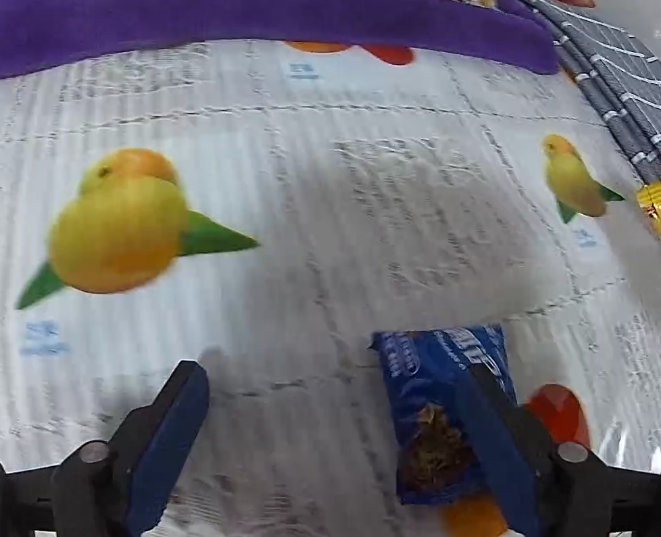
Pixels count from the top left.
the small blue snack packet near (435, 411) depth from viewpoint:
0.12 m
camera depth of the surface at (247, 105):
0.17 m
the surface at (51, 433) depth estimate:
0.10 m
depth order the surface at (591, 245) vs the surface at (362, 494) - farther:
The surface at (591, 245)
estimated depth of the surface at (245, 92):
0.18 m
the surface at (545, 284) camera depth:
0.18 m
